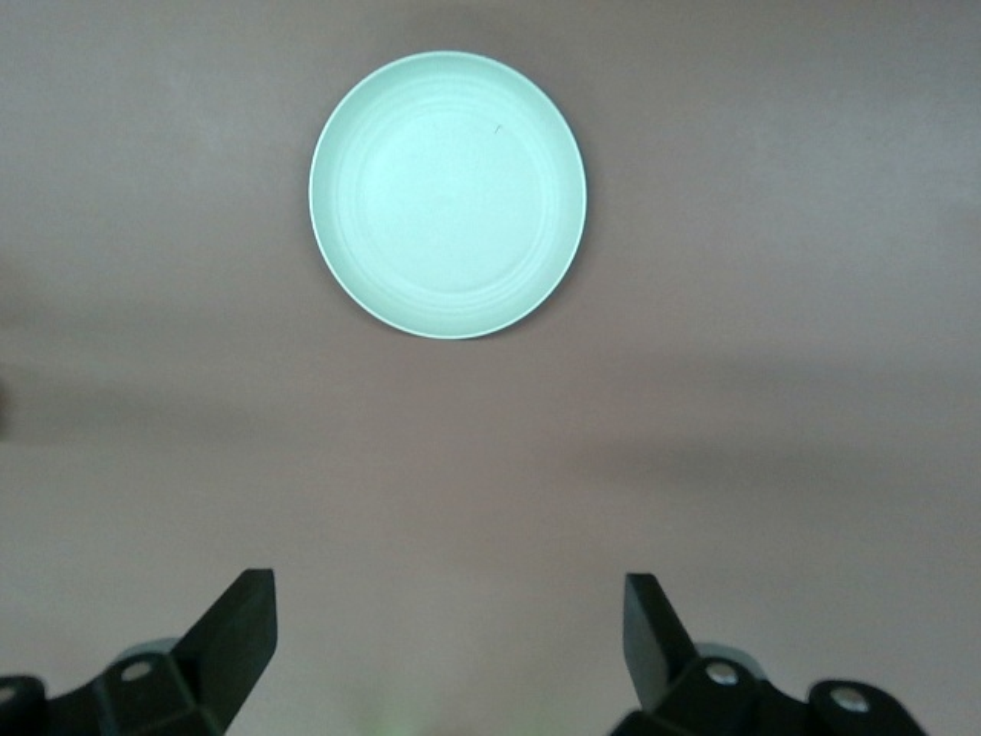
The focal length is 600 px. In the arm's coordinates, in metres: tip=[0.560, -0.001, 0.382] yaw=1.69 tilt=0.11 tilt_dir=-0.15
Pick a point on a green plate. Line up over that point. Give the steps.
Green plate: pixel (449, 192)
Where the gripper would land: (490, 343)
Error right in the image ≈ -0.033 m
Error up in the image ≈ 0.131 m
Image right, in the arm's axes = (cos(yaw), sin(yaw)) = (cos(1.69), sin(1.69)) = (-0.119, 0.993)
Image up, in the arm's axes = (-sin(yaw), cos(yaw)) = (-0.993, -0.119)
Move = error right × image right + error up × image up = -0.033 × (-0.119, 0.993) + 0.131 × (-0.993, -0.119) = (-0.126, -0.048) m
Target = tip + move = (0.560, -0.001) + (-0.126, -0.048) = (0.434, -0.049) m
Distance to move = √((-0.126)² + (-0.048)²) = 0.135 m
Lined up before the move (within 0.02 m)? 0.135 ≥ 0.02, so no
